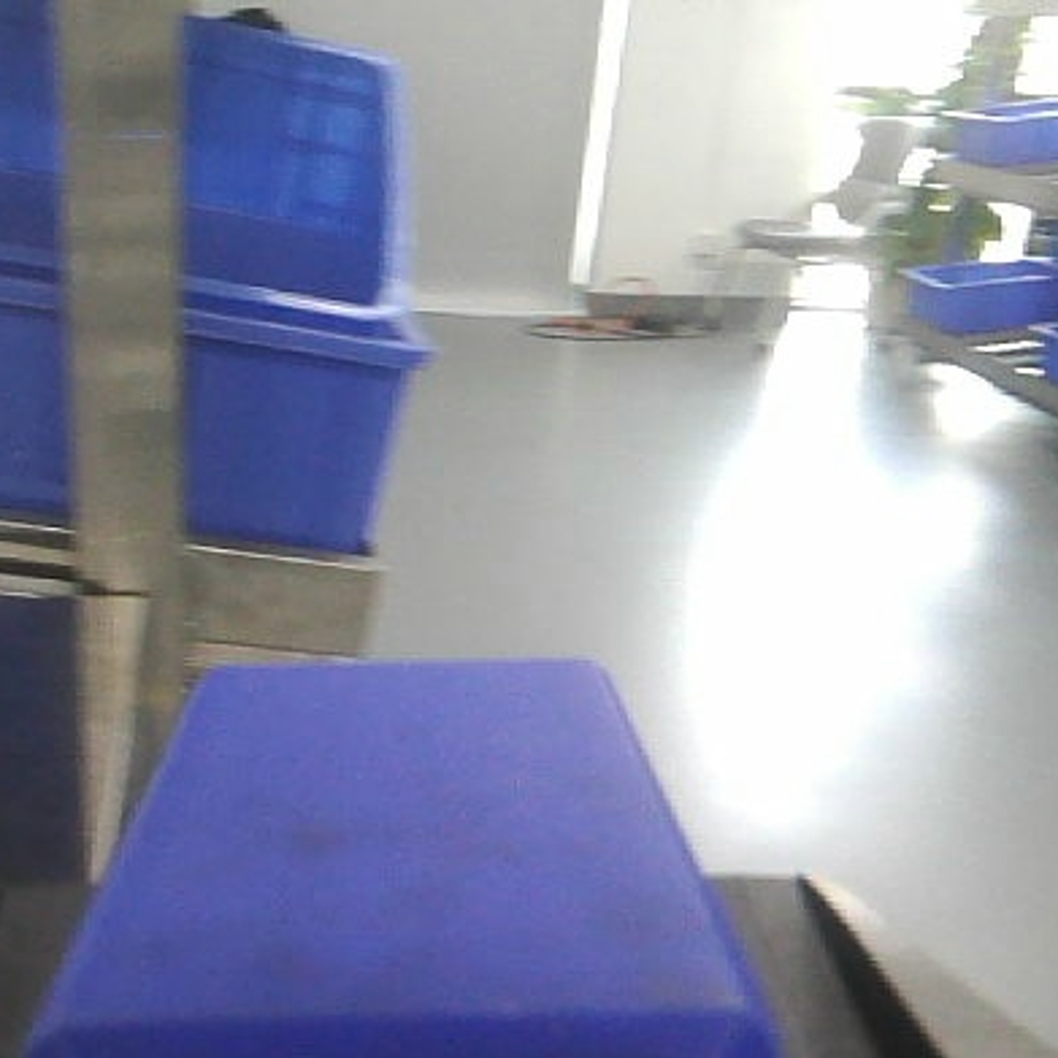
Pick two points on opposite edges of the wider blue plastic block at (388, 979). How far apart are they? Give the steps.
True span ≈ 4.0 cm
Edge pixels: (55, 979), (750, 979)
Span in pixels = 750 - 55 = 695 px
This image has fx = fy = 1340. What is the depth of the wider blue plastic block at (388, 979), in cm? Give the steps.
Distance = focal length · true span / span in pixels = 1340 · 4.0 / 695 = 7.7 cm
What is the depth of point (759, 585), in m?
2.719
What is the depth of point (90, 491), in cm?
79.4
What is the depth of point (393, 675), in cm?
12.4
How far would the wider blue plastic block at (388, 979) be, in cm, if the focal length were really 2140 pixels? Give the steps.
Distance = focal length · true span / span in pixels = 2140 · 4.0 / 695 = 12.3 cm
